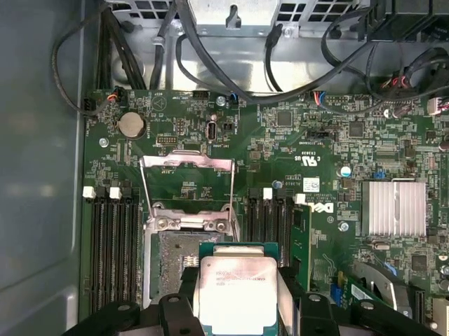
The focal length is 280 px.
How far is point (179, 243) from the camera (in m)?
0.22
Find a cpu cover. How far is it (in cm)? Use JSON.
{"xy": [186, 158], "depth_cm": 22.2}
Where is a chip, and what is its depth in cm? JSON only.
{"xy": [237, 293], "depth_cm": 15.5}
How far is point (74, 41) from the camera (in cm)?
21.0
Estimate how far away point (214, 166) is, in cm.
22.0
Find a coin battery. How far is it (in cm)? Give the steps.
Location: (130, 124)
Edge pixels: (122, 115), (141, 134)
Apparent size = √((141 − 122)² + (134 − 115)²) = 27 px
Physical size ≈ 2.2 cm
Distance from the camera = focal length × physical size / apparent size = 280 × 2.2 / 27 = 22.8 cm
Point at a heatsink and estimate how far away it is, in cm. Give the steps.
Location: (393, 207)
Edge pixels: (362, 208), (426, 208)
Apparent size = 426 − 362 = 64 px
Physical size ≈ 4.9 cm
Distance from the camera = focal length × physical size / apparent size = 280 × 4.9 / 64 = 21.4 cm
